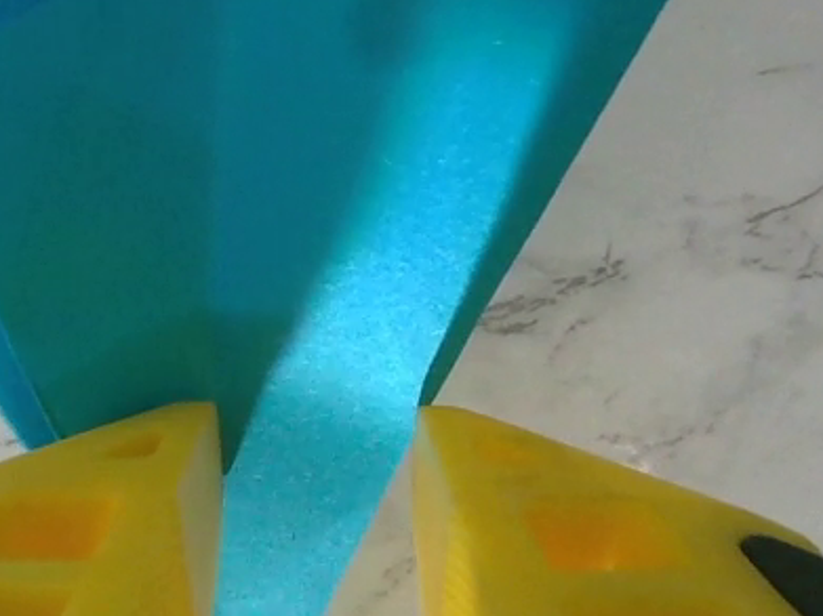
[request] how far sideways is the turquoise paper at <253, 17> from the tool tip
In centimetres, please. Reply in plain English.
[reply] The sideways correction needed to align the end effector with the turquoise paper at <253, 17> is 0.8 cm left.
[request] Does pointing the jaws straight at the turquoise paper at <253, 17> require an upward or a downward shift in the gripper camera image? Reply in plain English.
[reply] To aim directly at the turquoise paper at <253, 17>, the end effector must shift, in its own camera frame, up.
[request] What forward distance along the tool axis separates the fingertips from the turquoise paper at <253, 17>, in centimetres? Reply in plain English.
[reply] Along the tool axis, the turquoise paper at <253, 17> sits beyond the tool tip by 2.6 cm.
